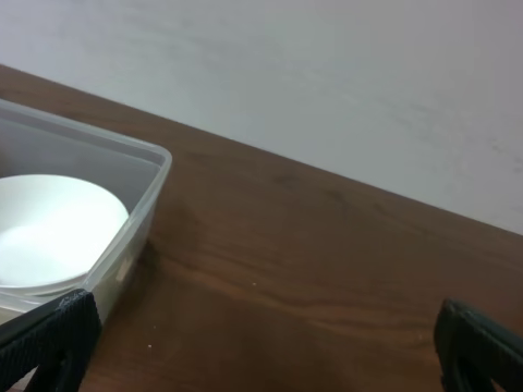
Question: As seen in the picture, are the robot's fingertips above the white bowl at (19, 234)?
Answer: No.

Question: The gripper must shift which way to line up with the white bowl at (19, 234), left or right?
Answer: left

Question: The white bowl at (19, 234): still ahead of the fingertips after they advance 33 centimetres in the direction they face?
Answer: No.

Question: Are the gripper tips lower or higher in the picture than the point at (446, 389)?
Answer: Higher.

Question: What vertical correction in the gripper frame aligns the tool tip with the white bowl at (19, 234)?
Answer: Down: 6.3 centimetres.

